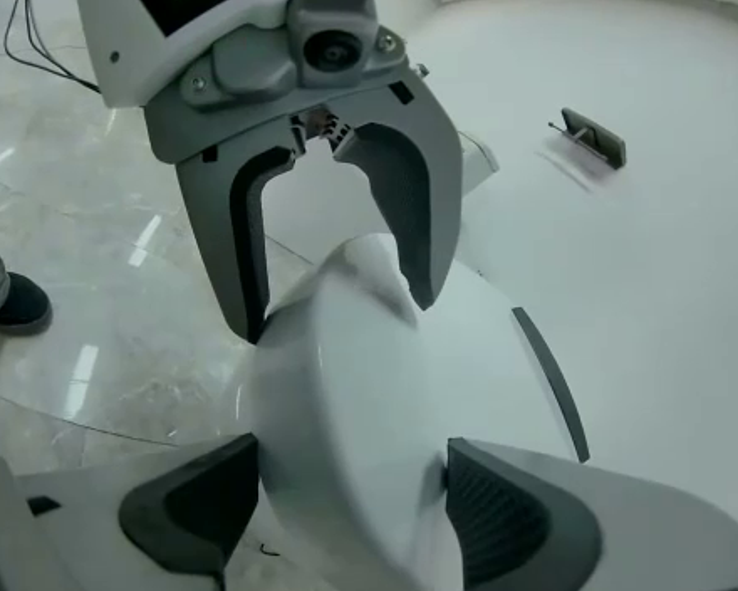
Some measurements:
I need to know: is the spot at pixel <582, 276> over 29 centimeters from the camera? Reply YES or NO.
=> YES
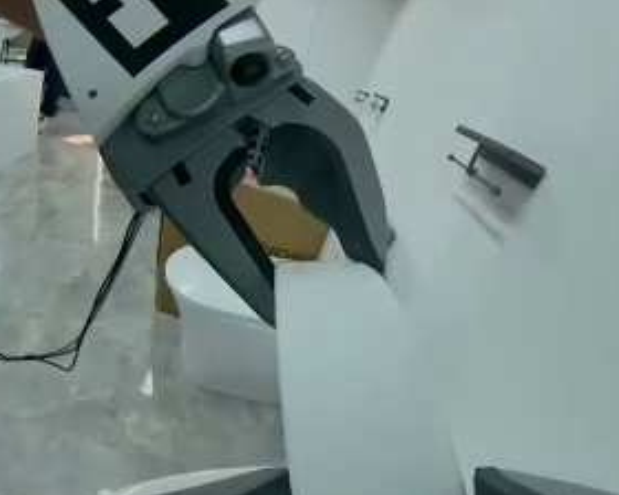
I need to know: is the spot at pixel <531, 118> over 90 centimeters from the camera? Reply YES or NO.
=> NO
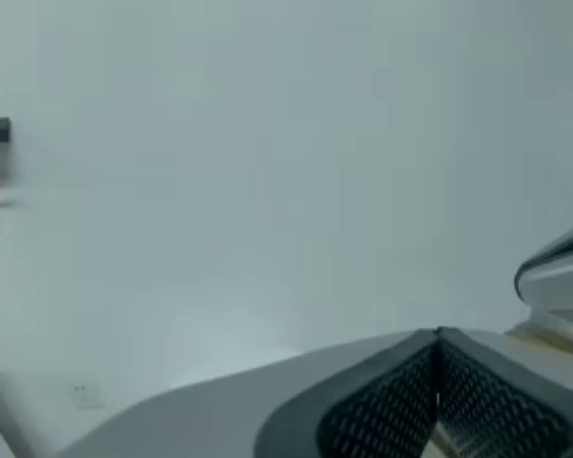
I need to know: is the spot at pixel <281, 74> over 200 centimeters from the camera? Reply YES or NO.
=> NO
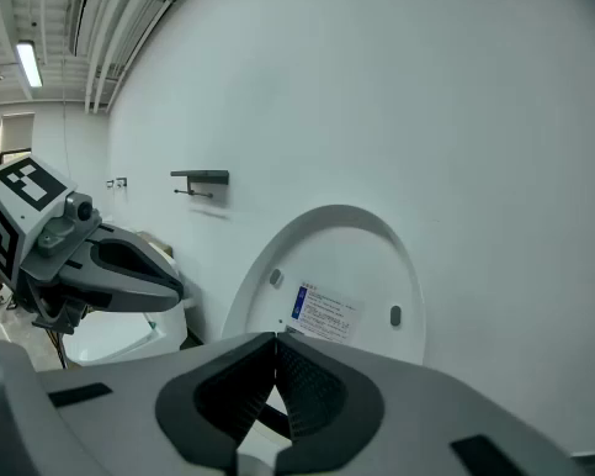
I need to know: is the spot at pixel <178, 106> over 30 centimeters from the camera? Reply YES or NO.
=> YES
